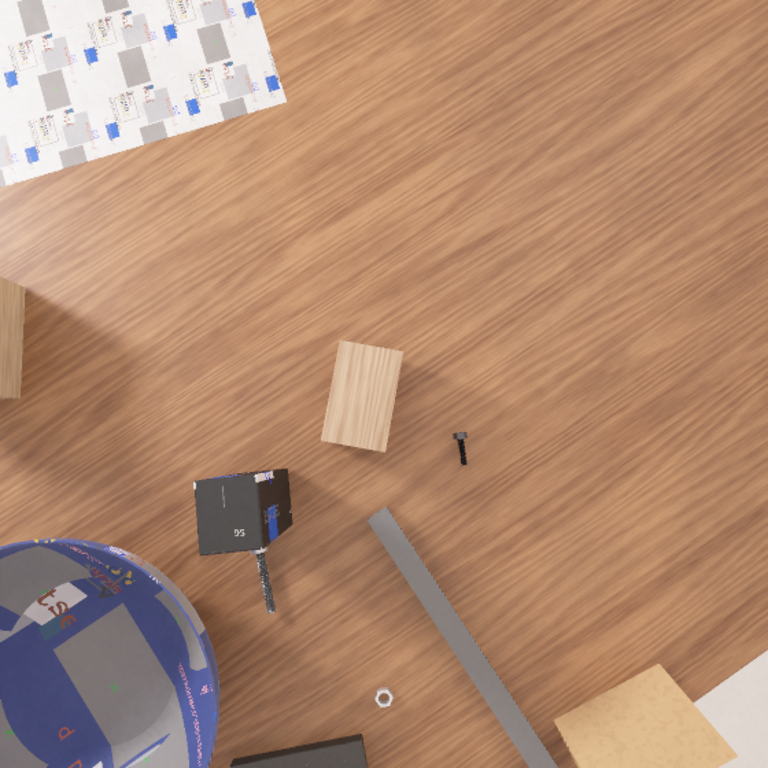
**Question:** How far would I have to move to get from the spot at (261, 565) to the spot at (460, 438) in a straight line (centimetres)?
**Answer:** ~14.7 centimeters

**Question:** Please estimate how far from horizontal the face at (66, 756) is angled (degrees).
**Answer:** ~43 deg

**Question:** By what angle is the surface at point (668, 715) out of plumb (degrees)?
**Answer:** ~24 deg

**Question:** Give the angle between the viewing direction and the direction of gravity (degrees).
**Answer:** ~5 deg

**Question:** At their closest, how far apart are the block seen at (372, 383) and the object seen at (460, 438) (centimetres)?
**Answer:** ~4.0 centimeters

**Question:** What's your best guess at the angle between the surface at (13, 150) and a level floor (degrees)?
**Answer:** ~0 deg

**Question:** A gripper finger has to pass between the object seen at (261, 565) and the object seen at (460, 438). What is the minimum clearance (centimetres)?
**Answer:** ~13.1 centimeters

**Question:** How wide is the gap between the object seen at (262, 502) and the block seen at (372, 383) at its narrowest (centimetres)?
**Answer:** ~3.0 centimeters

